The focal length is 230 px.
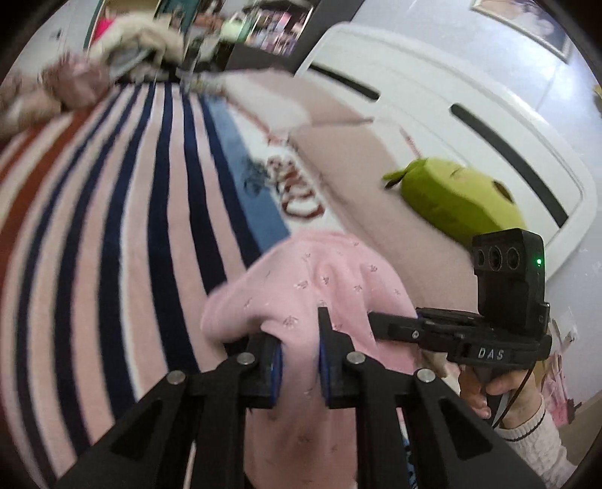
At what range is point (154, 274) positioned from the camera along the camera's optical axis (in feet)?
0.790

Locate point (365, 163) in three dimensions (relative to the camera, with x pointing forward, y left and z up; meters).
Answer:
(0.518, -0.161, 0.223)

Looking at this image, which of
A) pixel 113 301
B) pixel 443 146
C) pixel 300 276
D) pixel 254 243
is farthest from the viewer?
pixel 443 146

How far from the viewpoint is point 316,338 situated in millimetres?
101

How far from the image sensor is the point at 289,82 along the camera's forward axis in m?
0.804

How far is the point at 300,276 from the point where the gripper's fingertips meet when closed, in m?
0.023

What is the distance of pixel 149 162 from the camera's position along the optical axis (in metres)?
0.358

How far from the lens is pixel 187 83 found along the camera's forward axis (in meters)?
0.690

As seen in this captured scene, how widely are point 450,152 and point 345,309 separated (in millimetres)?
728

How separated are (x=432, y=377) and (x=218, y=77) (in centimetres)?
111.9

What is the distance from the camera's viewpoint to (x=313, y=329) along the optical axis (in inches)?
4.13

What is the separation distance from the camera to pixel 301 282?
0.134 meters

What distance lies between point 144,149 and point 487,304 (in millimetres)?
615

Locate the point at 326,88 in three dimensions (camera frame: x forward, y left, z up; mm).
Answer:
(891, -128, 796)

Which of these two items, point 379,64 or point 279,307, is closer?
point 279,307

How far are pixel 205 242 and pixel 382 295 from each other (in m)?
0.244

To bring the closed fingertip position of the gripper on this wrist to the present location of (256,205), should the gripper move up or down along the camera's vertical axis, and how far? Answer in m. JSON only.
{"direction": "up", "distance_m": 0.122}

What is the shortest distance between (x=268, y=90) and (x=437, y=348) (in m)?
0.929

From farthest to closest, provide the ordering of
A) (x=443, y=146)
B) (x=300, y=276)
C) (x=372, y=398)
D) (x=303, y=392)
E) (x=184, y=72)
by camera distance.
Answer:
(x=184, y=72) > (x=443, y=146) > (x=300, y=276) > (x=303, y=392) > (x=372, y=398)

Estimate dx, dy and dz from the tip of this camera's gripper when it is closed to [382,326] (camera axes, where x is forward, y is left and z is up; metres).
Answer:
(0.026, -0.060, -0.018)

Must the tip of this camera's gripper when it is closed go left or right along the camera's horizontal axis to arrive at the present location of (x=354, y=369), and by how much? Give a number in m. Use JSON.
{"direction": "right", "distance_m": 0.021}

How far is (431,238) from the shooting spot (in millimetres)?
413

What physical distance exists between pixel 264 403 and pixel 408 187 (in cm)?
50.0

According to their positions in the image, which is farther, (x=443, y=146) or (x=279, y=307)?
(x=443, y=146)

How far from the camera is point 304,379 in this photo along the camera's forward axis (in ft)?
0.320

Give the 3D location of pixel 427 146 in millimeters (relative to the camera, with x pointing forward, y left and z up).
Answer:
(630, -431, 367)

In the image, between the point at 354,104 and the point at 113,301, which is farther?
the point at 354,104
